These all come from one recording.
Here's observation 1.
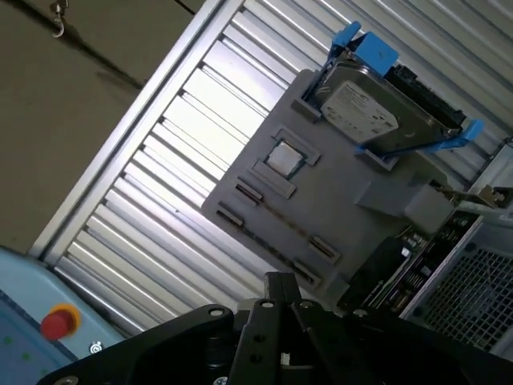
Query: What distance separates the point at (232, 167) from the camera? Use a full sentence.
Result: Relative to the camera, the point at (232, 167) sits at a depth of 0.37 m.
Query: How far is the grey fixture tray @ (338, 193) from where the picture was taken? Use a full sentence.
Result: The camera depth at the grey fixture tray @ (338, 193) is 0.37 m.
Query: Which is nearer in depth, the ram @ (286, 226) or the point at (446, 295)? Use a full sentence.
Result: Weighing the ram @ (286, 226) against the point at (446, 295) for camera distance, the nearer is the point at (446, 295).
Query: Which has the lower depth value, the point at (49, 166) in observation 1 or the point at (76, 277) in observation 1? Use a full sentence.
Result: Between the point at (49, 166) in observation 1 and the point at (76, 277) in observation 1, the one more in the foreground is the point at (76, 277) in observation 1.
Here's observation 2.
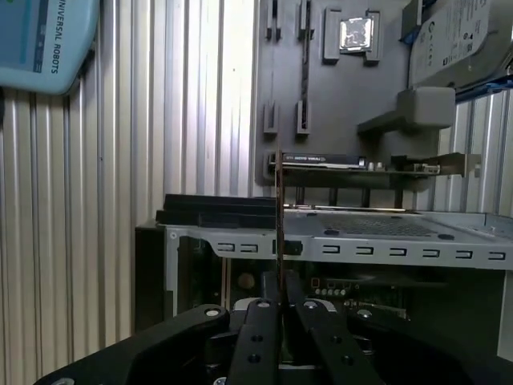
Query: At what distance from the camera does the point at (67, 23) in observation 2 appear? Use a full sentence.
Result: The point at (67, 23) in observation 2 appears at a camera distance of 0.33 m.
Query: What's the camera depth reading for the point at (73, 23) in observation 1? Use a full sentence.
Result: The camera depth at the point at (73, 23) in observation 1 is 1.12 m.
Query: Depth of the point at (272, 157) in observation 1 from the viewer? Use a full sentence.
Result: The distance between the lens and the point at (272, 157) in observation 1 is 0.36 m.
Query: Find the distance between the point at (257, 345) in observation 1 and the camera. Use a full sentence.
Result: In camera coordinates, the point at (257, 345) in observation 1 has a depth of 0.09 m.
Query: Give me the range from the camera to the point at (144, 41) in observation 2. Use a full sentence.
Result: Along the camera's viewing axis, the point at (144, 41) in observation 2 is 0.36 m out.
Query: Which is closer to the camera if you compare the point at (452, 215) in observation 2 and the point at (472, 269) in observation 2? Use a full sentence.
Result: Between the point at (452, 215) in observation 2 and the point at (472, 269) in observation 2, the one that comes first in depth is the point at (472, 269) in observation 2.
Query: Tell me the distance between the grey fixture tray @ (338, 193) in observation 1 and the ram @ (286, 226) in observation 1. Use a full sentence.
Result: The grey fixture tray @ (338, 193) in observation 1 and the ram @ (286, 226) in observation 1 are 0.07 m apart.
